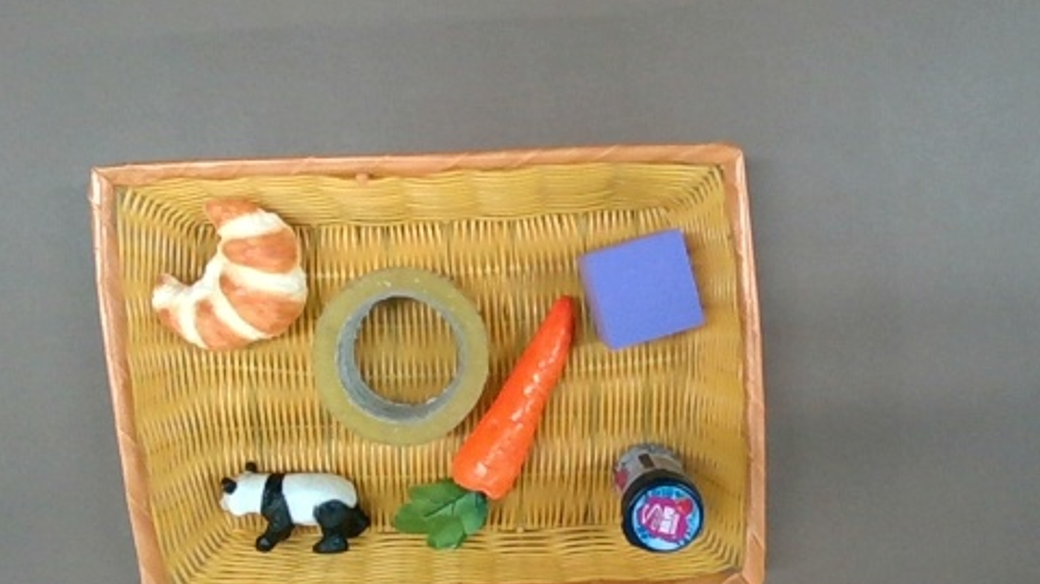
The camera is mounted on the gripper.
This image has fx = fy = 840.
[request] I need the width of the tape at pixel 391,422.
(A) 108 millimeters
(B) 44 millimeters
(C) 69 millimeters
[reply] A
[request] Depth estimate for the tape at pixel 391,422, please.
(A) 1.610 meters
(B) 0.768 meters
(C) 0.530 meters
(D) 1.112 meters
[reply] C
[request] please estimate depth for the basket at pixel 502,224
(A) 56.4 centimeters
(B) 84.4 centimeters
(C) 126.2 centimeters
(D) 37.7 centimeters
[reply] A
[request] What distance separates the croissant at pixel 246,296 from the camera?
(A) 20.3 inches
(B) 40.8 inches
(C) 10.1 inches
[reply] A
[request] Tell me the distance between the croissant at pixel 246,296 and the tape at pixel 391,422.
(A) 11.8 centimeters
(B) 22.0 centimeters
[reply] A
